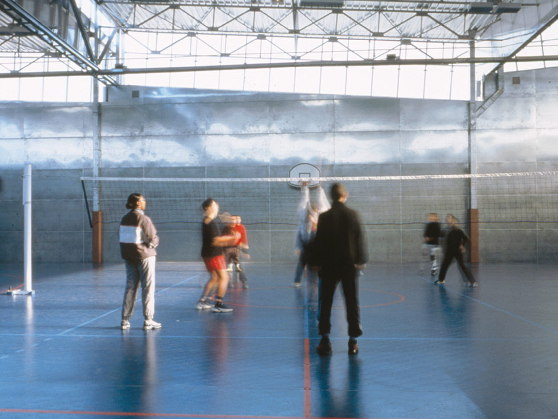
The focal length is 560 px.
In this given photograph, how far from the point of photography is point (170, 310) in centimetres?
917

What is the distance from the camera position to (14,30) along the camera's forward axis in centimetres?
1629

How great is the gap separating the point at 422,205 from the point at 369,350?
13.0 meters

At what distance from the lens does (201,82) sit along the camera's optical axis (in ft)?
64.3

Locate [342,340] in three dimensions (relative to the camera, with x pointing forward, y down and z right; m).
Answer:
(6.83, 1.57, 0.76)

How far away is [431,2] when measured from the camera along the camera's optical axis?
13.4 m

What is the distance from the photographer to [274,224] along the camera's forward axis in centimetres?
1893

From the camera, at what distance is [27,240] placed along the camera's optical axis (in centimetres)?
1120

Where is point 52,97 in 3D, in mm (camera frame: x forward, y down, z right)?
(20089, -4043, -8162)

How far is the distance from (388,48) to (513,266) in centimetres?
828

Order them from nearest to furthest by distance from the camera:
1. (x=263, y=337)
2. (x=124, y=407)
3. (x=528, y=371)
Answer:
(x=124, y=407) < (x=528, y=371) < (x=263, y=337)

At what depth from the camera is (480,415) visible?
13.8ft

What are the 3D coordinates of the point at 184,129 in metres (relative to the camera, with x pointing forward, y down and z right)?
(19.55, -2.80, -3.33)

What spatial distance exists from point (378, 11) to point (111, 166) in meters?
10.5

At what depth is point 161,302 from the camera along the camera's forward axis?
33.2 feet

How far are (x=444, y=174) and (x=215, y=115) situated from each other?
318 inches

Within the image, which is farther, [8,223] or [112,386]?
[8,223]

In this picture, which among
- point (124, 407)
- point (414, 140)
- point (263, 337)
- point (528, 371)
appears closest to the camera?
point (124, 407)

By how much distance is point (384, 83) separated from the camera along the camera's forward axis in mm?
19011

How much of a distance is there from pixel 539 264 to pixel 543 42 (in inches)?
292

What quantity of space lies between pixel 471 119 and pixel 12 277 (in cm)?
1479
